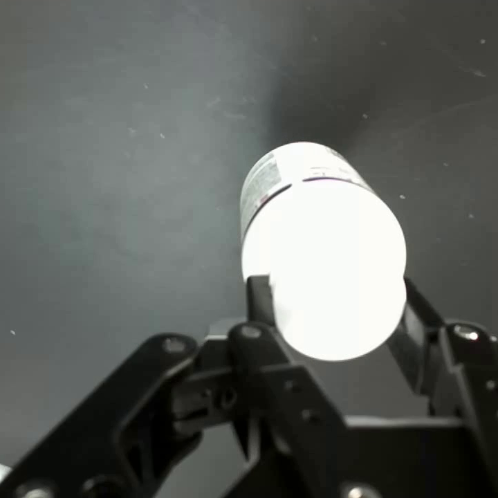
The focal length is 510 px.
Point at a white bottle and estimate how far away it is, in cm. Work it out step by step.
Pixel: (324, 243)
Edge pixels: (270, 284), (386, 207)
Size in the image = √((386 - 270)² + (284 - 207)²) = 139 px
Real size ≈ 4.5 cm
Depth = focal length × real size / size in the image = 510 × 4.5 / 139 = 16.5 cm
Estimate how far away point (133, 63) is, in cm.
29.2
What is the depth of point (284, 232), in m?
0.16
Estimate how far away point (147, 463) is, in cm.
10.2
